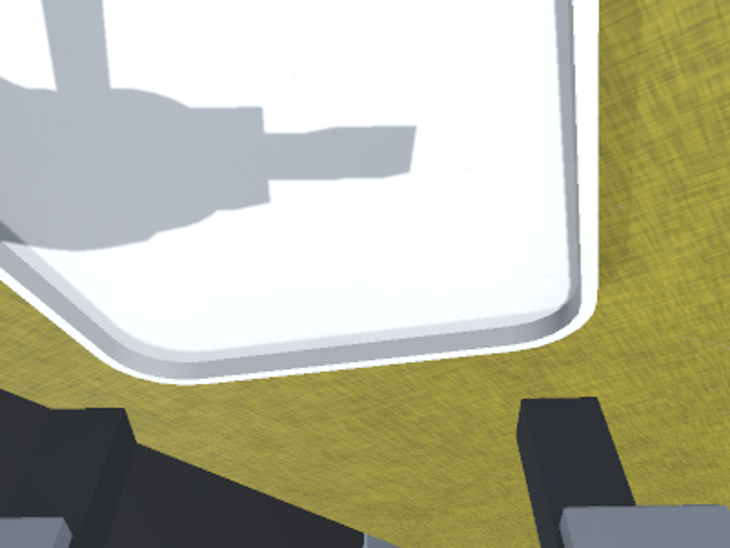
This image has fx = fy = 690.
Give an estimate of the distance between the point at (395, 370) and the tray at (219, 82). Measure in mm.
204 millimeters
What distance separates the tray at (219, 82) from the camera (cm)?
Looks like 20.9 centimeters.
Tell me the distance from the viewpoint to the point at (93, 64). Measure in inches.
Close to 8.0 inches.
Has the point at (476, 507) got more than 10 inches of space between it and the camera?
Yes.
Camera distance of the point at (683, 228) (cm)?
Roughly 26.6 centimeters from the viewpoint.
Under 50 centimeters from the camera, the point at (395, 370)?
Yes.
